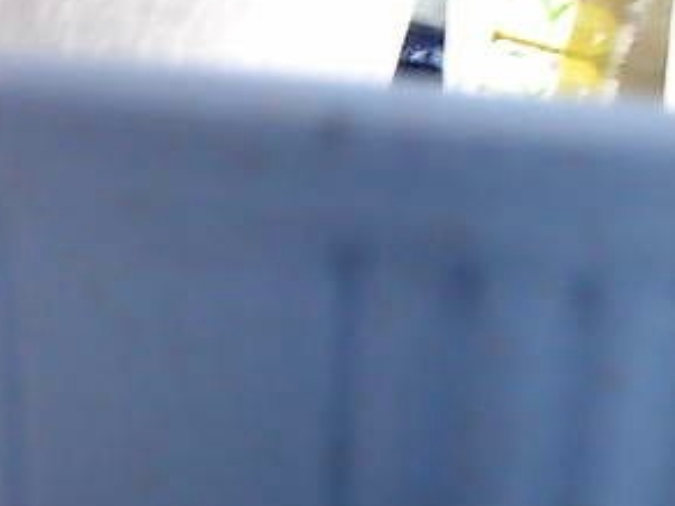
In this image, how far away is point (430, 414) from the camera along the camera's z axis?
5.2 cm

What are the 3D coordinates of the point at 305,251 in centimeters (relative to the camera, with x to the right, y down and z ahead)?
(-0.2, 0.0, 5.2)

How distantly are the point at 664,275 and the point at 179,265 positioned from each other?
0.078 feet

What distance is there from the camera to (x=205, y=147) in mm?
52

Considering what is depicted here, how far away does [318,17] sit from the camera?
0.536 m

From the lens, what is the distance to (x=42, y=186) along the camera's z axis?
5.5 centimetres

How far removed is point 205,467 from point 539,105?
25 millimetres

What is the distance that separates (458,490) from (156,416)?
0.016 metres

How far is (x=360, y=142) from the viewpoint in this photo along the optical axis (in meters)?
0.050

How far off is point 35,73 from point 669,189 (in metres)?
0.032

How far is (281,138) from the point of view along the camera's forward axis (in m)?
0.051

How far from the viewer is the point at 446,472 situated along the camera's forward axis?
2.06 inches

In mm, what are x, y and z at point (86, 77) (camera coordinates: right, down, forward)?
(-12, -8, 54)

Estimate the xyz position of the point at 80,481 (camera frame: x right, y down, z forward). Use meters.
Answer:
(-0.014, 0.012, 0.058)

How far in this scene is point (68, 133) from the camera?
0.054 meters

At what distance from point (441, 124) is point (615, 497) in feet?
0.069

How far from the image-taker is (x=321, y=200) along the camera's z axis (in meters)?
0.051
